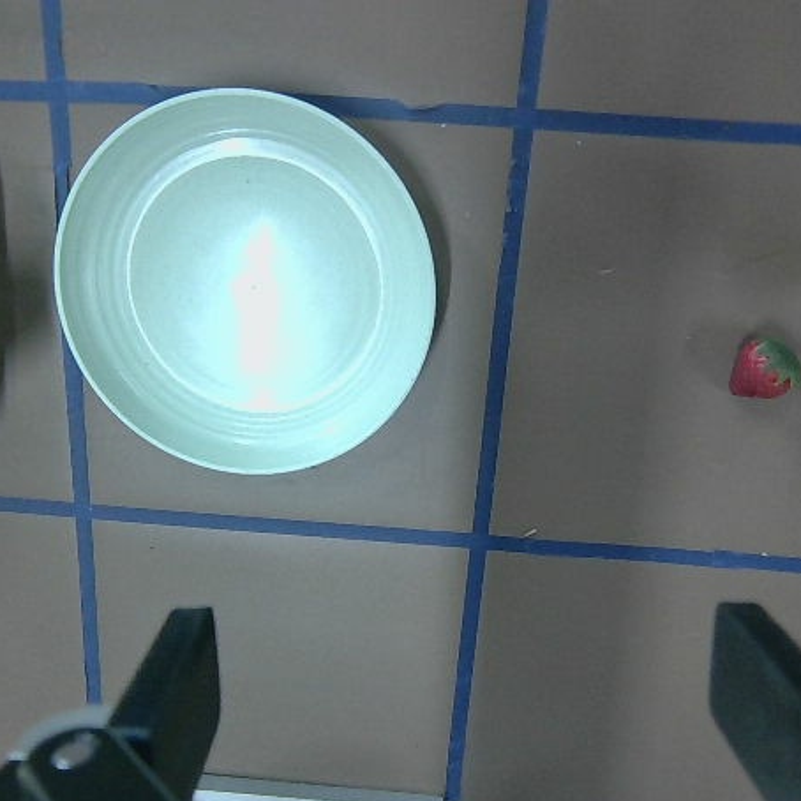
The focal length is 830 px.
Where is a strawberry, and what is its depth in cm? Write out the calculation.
Pixel: (768, 369)
Edges: (763, 398), (768, 340)
Span in pixels = sqrt((768 - 763)**2 + (398 - 340)**2) = 58 px
Real span ~ 3.0 cm
Distance = focal length * real span / span in pixels = 830 * 3.0 / 58 = 42.9 cm
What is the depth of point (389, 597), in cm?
50.0
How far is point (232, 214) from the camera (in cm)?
42.3
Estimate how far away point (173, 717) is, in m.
0.117
